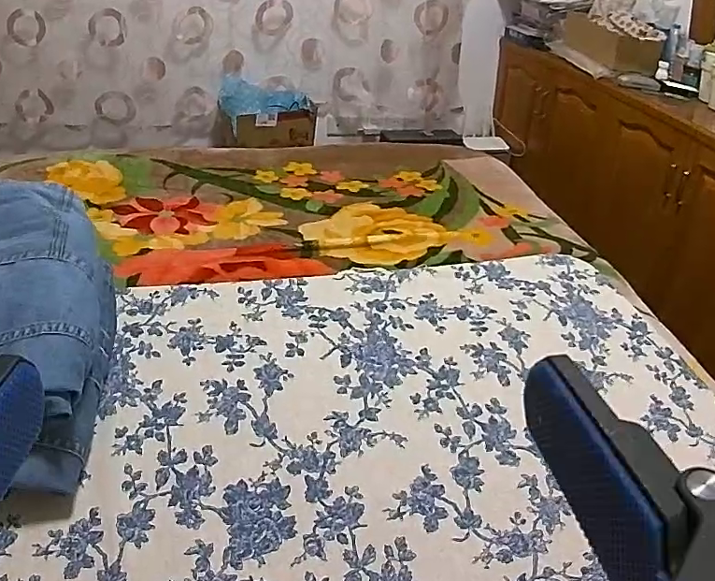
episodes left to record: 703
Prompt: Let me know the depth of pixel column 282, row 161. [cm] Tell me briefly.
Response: Roughly 146.6 cm from the viewpoint.

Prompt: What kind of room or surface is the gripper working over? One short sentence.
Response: It's working over a bed in a bedroom-like room.

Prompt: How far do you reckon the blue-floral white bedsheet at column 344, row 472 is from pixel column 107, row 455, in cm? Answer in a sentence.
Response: It's about 15.9 cm.

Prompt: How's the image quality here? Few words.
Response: Slightly soft, evenly lit indoors

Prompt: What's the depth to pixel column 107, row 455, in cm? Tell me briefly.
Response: Around 35.7 cm.

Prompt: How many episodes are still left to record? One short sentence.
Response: There are 703 episodes left to record.

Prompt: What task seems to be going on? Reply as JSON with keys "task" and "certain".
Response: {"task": "handling or folding laundry", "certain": false}

